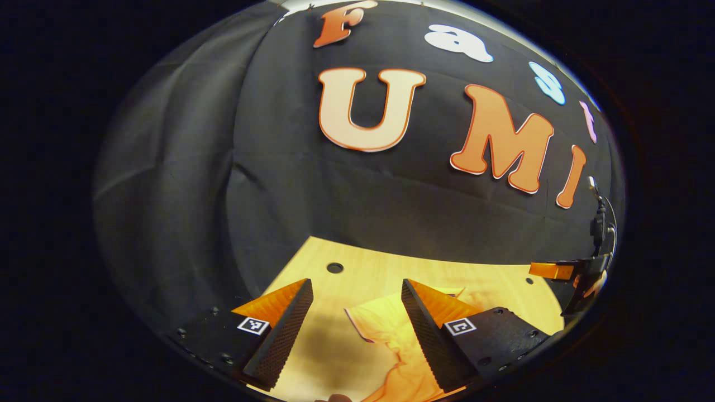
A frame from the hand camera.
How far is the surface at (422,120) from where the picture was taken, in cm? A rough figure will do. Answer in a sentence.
The range from the camera to the surface at (422,120) is 44 centimeters.
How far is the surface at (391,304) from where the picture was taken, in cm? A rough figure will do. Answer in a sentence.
The range from the camera to the surface at (391,304) is 40 centimeters.
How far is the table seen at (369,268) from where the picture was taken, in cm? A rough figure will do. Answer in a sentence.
The range from the camera to the table seen at (369,268) is 56 centimeters.
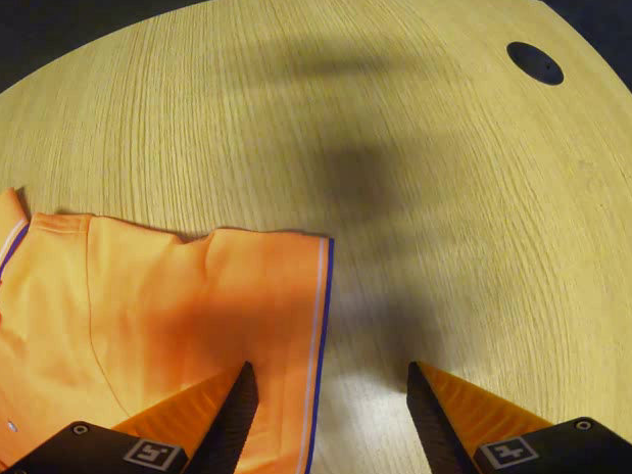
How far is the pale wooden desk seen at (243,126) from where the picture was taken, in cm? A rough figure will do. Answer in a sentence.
The range from the camera to the pale wooden desk seen at (243,126) is 16 centimeters.
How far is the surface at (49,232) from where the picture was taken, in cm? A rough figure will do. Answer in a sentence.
The range from the camera to the surface at (49,232) is 15 centimeters.
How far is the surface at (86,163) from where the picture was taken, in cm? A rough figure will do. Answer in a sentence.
The range from the camera to the surface at (86,163) is 16 centimeters.
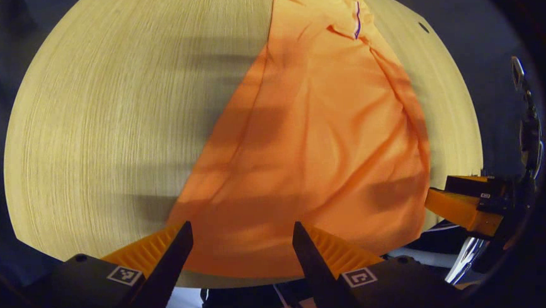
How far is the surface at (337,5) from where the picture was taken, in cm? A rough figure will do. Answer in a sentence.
The range from the camera to the surface at (337,5) is 28 centimeters.
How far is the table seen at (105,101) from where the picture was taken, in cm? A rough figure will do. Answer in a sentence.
The range from the camera to the table seen at (105,101) is 15 centimeters.
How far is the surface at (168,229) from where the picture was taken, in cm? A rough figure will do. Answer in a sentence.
The range from the camera to the surface at (168,229) is 12 centimeters.
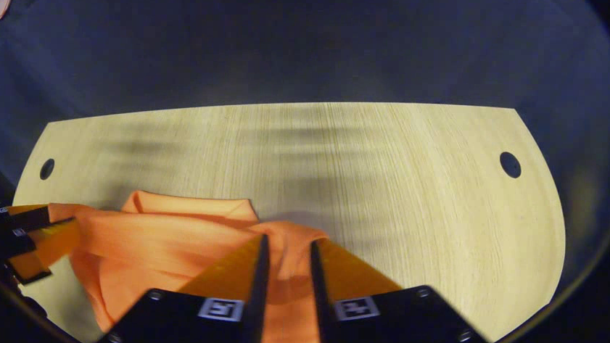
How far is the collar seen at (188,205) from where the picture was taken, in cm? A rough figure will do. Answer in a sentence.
The range from the camera to the collar seen at (188,205) is 23 centimeters.
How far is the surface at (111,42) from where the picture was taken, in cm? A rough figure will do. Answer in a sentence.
The range from the camera to the surface at (111,42) is 16 centimeters.
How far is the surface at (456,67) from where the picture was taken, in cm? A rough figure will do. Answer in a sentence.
The range from the camera to the surface at (456,67) is 24 centimeters.
